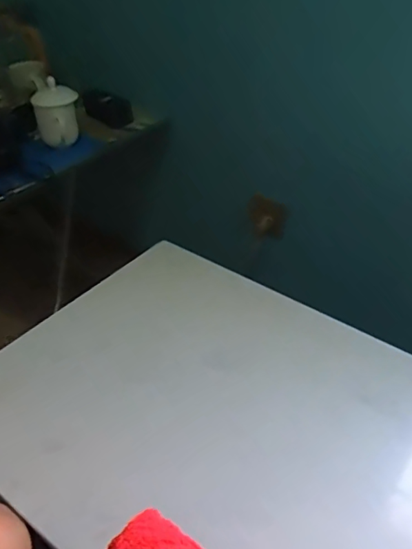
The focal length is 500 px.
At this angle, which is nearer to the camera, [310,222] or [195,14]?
[195,14]

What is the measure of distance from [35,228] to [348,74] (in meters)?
0.932

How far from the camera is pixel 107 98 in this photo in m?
1.198

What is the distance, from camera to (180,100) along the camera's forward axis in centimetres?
113.6

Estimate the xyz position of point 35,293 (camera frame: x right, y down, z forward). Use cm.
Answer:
(-53.6, 6.4, 157.8)

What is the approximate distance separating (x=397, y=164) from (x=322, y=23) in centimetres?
37.6

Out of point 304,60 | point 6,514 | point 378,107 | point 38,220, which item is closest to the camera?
point 6,514

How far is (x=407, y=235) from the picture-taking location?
1.237 m

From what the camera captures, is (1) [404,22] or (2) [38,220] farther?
(2) [38,220]

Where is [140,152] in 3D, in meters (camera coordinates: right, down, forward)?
(-0.156, -0.285, 1.230)

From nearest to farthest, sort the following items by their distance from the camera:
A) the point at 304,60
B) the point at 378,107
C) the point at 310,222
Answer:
the point at 304,60
the point at 378,107
the point at 310,222

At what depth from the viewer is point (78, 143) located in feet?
3.591

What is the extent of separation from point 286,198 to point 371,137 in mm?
219

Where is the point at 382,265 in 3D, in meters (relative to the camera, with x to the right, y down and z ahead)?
(0.447, -0.020, 1.277)

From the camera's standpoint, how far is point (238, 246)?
4.149 ft

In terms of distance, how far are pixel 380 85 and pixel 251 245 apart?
17.28 inches

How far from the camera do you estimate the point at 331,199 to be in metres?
1.193

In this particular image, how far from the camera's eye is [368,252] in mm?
1270

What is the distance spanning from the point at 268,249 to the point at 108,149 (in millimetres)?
444

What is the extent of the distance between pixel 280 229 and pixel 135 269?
49.6 cm

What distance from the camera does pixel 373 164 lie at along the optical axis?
1.160m

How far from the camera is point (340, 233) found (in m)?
1.249

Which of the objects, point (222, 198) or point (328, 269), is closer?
point (222, 198)
